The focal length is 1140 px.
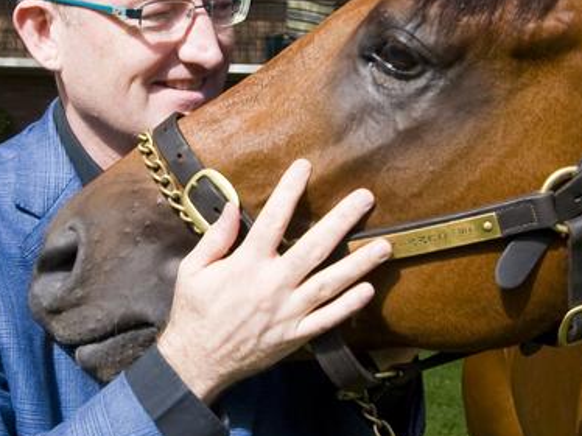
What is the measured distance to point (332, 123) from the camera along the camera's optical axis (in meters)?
1.84

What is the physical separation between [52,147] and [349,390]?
79 centimetres

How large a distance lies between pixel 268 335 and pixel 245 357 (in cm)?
5

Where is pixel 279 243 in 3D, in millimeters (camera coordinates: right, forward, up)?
(-18, 1783, -40)

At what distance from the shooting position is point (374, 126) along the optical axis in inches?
72.3

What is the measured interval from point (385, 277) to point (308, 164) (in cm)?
23

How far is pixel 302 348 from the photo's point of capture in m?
1.91

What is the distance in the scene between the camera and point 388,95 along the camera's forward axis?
1.83 metres

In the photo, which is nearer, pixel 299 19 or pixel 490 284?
pixel 490 284

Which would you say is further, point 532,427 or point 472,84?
point 532,427

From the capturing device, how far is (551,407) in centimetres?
336

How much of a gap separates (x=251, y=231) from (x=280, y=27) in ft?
56.3

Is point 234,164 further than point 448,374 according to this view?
No

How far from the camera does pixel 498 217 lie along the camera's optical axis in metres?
1.82

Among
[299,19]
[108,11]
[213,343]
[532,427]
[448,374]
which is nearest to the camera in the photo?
[213,343]

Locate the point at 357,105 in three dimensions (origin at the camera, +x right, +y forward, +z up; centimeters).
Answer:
(11, 184, 18)

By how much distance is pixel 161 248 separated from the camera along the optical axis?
1.87 metres

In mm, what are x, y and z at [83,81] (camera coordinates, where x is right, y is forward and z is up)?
(-411, 2221, 269)

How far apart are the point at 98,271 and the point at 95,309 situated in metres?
0.06

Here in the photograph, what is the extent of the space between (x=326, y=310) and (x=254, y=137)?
1.02 feet

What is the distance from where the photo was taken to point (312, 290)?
1.75 metres

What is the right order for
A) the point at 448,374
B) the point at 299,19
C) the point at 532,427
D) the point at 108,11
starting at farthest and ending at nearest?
the point at 299,19, the point at 448,374, the point at 532,427, the point at 108,11

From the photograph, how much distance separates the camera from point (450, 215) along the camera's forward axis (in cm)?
184
